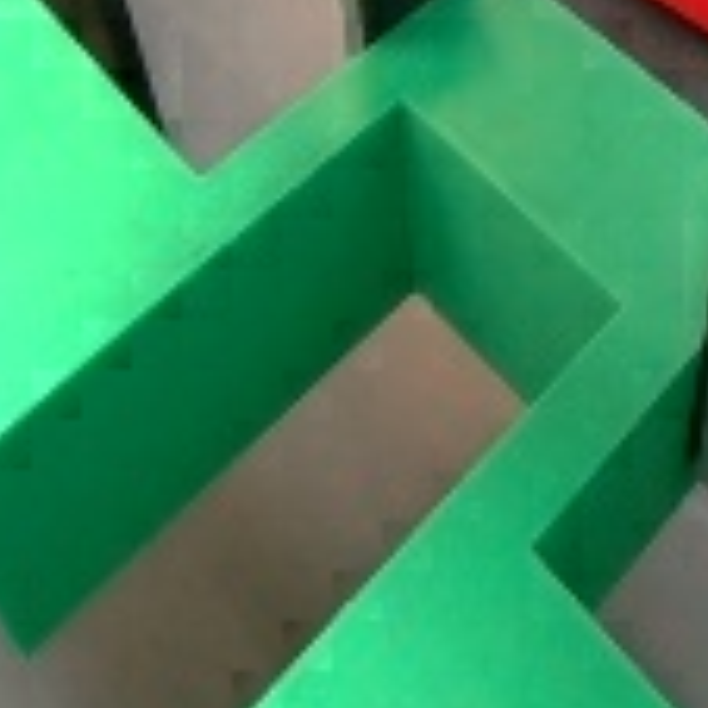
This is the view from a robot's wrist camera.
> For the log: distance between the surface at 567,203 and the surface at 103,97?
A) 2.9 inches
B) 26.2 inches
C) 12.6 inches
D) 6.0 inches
A
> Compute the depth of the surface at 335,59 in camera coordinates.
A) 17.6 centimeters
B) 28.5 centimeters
B
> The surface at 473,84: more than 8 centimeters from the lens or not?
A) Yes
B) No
A
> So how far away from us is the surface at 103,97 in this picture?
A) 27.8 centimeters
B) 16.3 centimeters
B
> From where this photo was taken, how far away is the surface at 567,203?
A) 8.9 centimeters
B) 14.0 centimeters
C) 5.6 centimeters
B
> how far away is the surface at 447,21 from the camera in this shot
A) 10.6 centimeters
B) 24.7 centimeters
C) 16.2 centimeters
C
